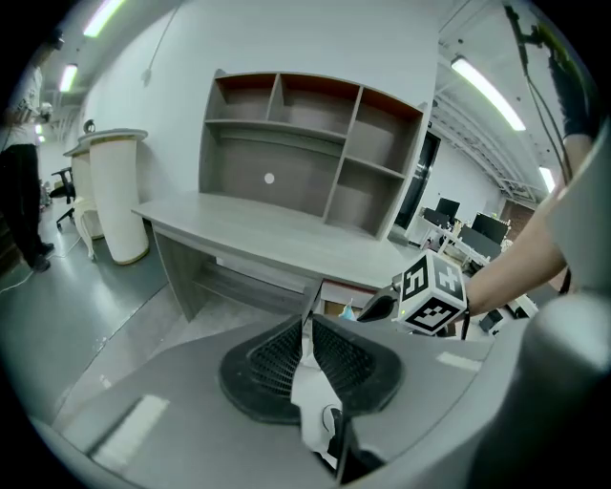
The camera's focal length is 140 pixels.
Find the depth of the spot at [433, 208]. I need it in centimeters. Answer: 273.6 centimeters
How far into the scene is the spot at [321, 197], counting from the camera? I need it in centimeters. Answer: 63.8 centimeters
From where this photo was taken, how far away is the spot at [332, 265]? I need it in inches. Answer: 13.0 inches
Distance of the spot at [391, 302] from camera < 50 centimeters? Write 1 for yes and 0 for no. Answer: 1
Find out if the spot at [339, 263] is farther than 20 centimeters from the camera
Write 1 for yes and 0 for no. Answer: 1
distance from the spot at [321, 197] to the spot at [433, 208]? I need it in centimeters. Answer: 378.9 centimeters
